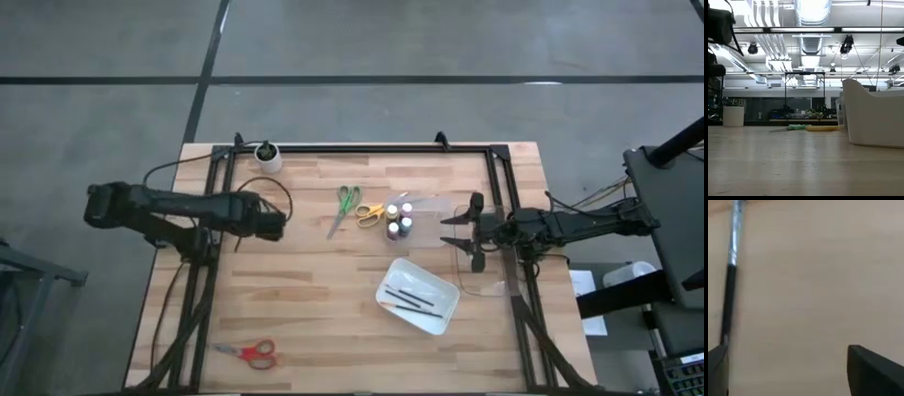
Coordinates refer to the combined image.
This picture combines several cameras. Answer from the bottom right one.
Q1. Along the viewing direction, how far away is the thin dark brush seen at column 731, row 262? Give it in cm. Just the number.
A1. 20.0

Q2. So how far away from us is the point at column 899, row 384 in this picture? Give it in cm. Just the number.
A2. 7.8

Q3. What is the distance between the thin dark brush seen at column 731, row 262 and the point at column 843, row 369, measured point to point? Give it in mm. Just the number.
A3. 99

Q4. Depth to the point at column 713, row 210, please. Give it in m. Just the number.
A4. 0.201

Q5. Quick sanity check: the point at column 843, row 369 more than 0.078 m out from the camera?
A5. yes

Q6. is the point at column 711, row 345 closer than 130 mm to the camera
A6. no

